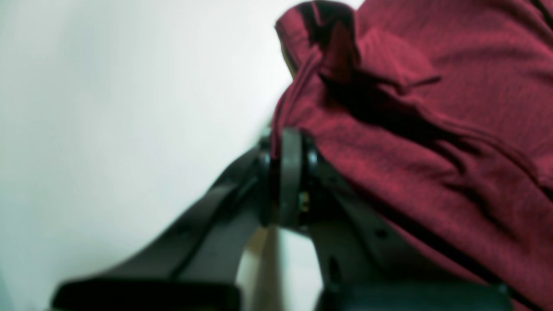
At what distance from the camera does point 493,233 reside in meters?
0.133

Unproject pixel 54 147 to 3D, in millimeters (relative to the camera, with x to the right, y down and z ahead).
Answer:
(-132, -6, 134)

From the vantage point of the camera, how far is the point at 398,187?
0.131 metres

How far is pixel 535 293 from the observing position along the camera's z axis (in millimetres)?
128

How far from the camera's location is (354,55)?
127 millimetres

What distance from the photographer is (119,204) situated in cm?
13.3

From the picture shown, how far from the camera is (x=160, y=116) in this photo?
0.138 meters

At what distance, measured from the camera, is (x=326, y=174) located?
91mm

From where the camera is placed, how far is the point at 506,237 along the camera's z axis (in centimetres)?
13.3

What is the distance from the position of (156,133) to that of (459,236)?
182 mm

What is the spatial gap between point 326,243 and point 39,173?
0.539 feet

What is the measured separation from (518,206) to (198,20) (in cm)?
21.9

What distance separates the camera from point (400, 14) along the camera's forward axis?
0.143 metres

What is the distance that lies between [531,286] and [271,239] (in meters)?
0.149

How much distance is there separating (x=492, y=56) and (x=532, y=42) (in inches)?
1.05

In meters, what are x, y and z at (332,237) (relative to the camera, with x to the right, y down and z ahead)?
(0.017, 0.027, 0.080)

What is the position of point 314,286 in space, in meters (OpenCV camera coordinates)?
(0.019, 0.072, 0.132)

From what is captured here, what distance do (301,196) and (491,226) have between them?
0.118 m
